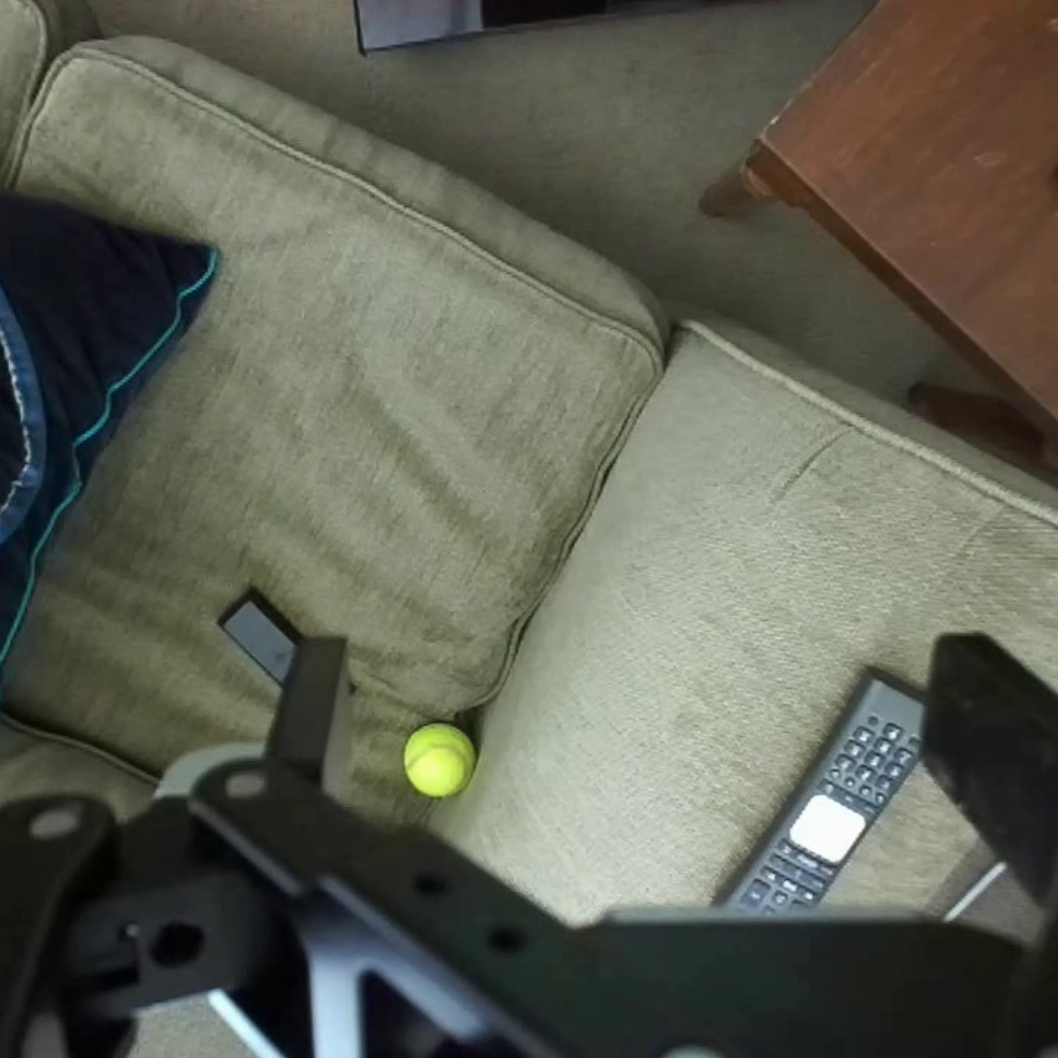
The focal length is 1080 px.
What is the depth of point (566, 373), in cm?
59.3
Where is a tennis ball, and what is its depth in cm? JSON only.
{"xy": [438, 760], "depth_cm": 62.1}
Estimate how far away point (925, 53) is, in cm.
44.9
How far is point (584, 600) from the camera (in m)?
0.578
